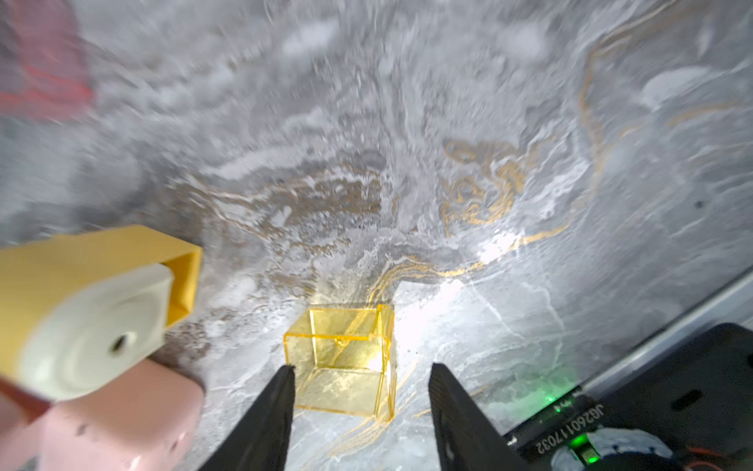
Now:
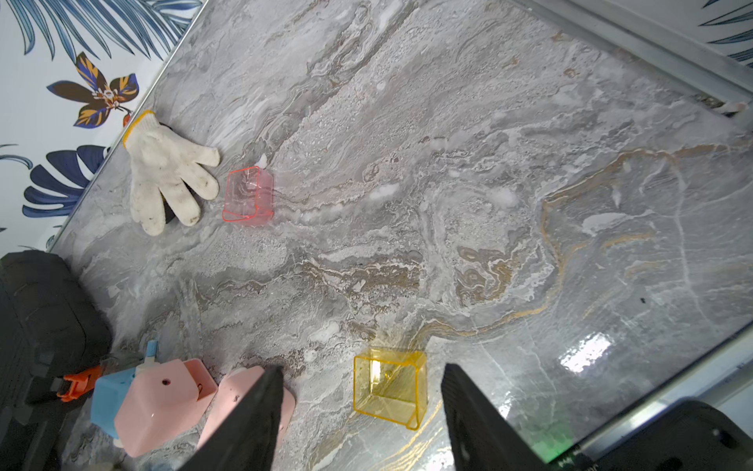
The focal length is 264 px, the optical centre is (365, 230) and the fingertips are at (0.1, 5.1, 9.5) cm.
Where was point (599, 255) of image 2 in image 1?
[657, 141]
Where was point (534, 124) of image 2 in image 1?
out of view
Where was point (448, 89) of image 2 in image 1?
out of view
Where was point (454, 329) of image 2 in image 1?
[435, 268]
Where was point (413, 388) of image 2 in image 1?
[377, 352]
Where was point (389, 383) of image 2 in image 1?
[341, 350]
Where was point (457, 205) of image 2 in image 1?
[445, 62]
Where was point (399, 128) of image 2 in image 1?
out of view
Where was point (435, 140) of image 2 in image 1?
out of view
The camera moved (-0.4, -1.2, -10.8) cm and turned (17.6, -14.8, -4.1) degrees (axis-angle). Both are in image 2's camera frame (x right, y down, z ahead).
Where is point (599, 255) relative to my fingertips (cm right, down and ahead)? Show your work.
In image 1: (657, 141)
Lens distortion: small
Corrected for the turn = (657, 141) rotated by (-17.6, 14.8, 4.1) degrees = (852, 238)
Shift in x = 852 - 599 = 253 px
Pixels from centre = 852 - 365 = 487 px
Depth = (focal length · move right - pixels from centre · move ahead) / shift = (264 · (-0.4) - 487 · (-10.8)) / 253 = (-105.6 - (-5259.6)) / 253 = 5154 / 253 = 20.4 cm
Right of the camera ≈ 18.2 cm
Down from the camera ≈ 1.8 cm
From the fingertips = (right, down, depth) - fingertips = (18.2, 1.8, 20.4) - (0.1, 5.1, 9.5) = (18.1, -3.3, 10.9) cm
Between the fingers? no
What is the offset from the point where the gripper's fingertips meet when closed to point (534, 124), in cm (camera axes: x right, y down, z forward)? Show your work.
In image 1: out of view, so can't triangulate
Depth ≈ 23.4 cm
Right of the camera ≈ 15.1 cm
Down from the camera ≈ -8.8 cm
From the fingertips = (right, down, depth) - fingertips = (15.1, -8.8, 23.4) - (0.1, 5.1, 9.5) = (15.0, -13.9, 13.9) cm
Between the fingers? no
